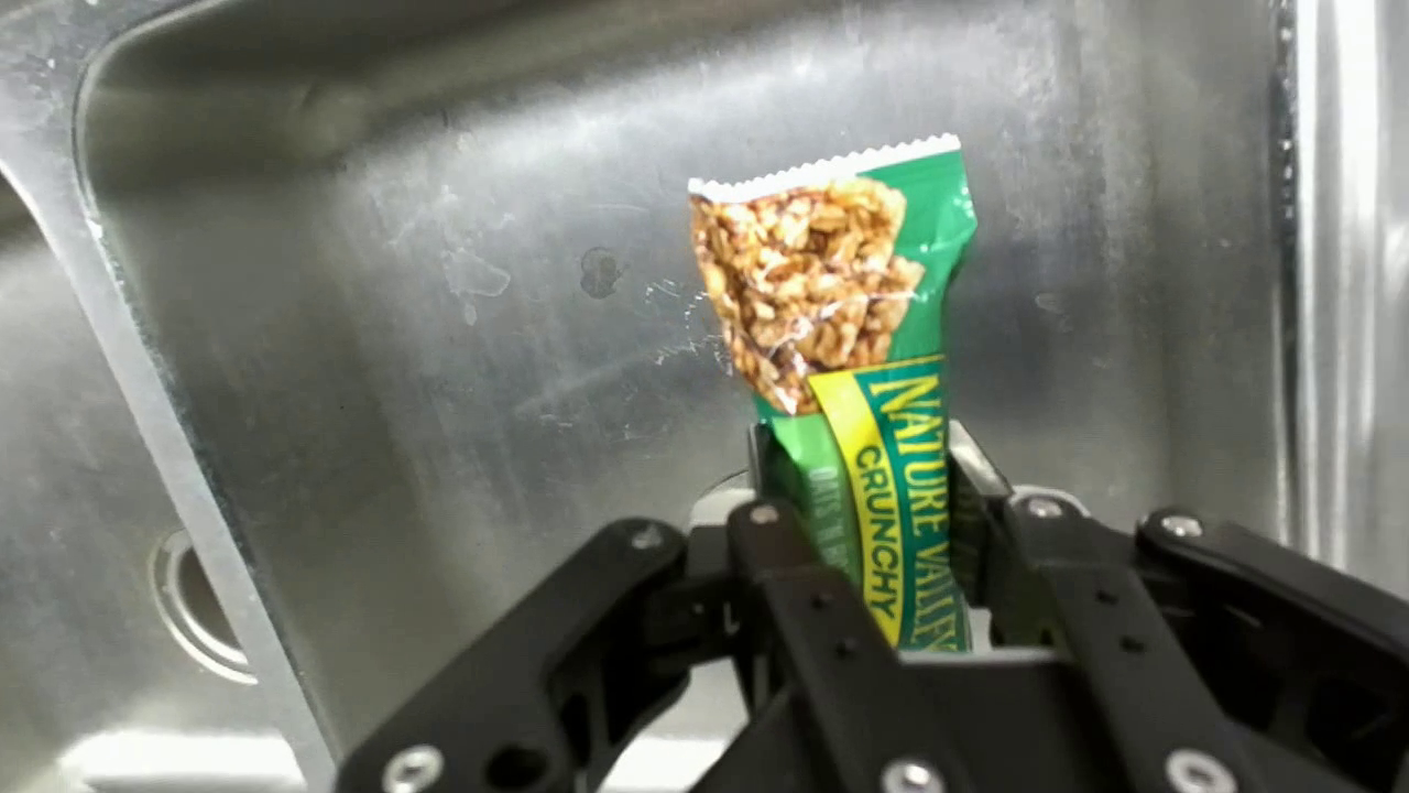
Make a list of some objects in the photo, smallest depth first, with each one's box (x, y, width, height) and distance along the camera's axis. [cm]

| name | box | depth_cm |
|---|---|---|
| stainless steel sink | [0, 0, 1409, 789] | 39.2 |
| stainless steel sink | [0, 181, 303, 612] | 60.2 |

